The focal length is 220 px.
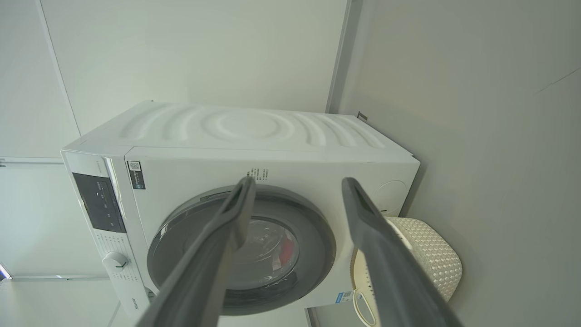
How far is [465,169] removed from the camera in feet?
1.514

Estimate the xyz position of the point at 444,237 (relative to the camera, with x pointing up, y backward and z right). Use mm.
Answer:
(-130, -505, 355)

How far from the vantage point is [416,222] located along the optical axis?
1.847 ft

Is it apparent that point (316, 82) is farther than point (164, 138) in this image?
Yes

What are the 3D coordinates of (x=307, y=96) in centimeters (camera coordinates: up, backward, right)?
(38.9, -101.0, 7.9)

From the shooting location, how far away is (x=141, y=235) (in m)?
0.505

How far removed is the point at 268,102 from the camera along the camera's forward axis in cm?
99.6

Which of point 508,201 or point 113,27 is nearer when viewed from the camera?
point 508,201

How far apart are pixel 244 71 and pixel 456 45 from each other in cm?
72.5

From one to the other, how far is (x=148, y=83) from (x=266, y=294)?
0.913 m

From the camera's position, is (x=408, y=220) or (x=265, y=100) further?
(x=265, y=100)

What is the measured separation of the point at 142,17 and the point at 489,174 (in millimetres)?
1120

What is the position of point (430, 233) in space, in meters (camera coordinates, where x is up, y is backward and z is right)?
(-0.126, -0.526, 0.337)

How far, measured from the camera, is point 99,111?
87.8 centimetres

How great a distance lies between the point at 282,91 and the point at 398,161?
63.4 cm

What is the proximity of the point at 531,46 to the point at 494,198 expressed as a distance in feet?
0.868

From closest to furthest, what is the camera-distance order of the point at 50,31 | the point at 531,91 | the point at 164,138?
1. the point at 531,91
2. the point at 164,138
3. the point at 50,31

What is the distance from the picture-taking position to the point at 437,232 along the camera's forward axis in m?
0.524

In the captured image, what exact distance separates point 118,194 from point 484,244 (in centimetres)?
72.4

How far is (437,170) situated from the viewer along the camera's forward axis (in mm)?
533

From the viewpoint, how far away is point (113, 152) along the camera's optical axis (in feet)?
1.320

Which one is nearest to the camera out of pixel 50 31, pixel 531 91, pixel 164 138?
pixel 531 91

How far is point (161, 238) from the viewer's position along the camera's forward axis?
499 mm
